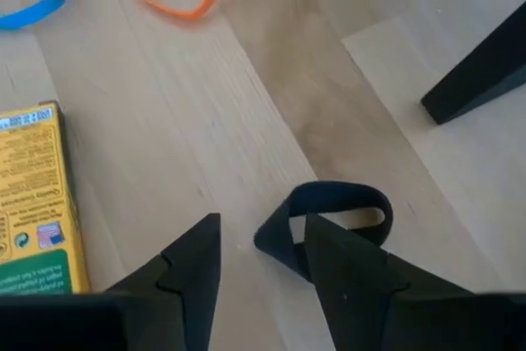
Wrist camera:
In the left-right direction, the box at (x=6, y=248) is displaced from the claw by 10 cm left.
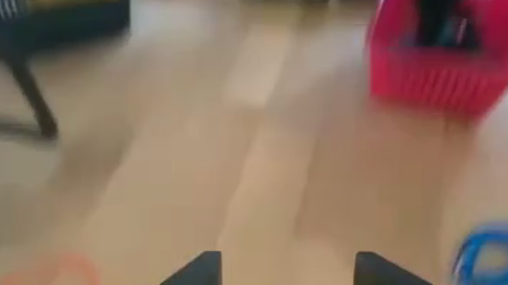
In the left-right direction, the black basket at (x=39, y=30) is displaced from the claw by 20 cm left.
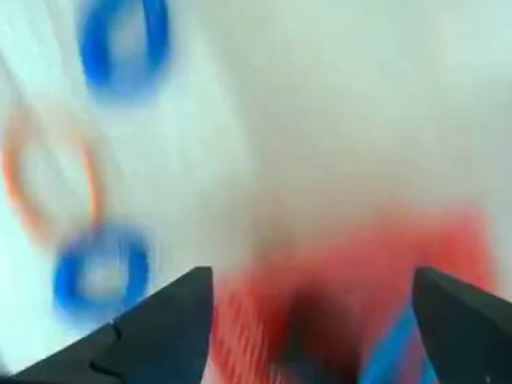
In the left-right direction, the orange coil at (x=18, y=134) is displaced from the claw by 14 cm left.
